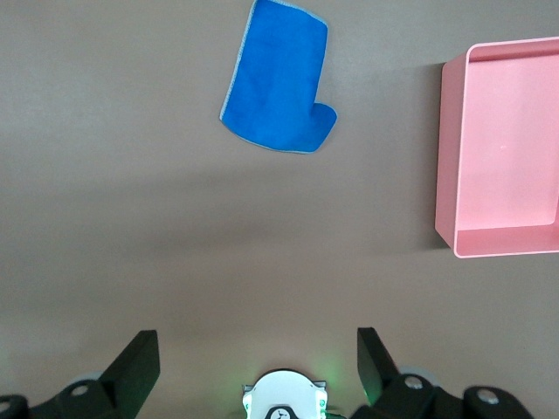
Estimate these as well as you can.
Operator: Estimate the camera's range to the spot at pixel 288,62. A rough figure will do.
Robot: Around 57 centimetres
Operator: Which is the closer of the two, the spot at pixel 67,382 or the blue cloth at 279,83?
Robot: The blue cloth at 279,83
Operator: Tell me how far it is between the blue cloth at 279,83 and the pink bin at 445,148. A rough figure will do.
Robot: Around 30 centimetres
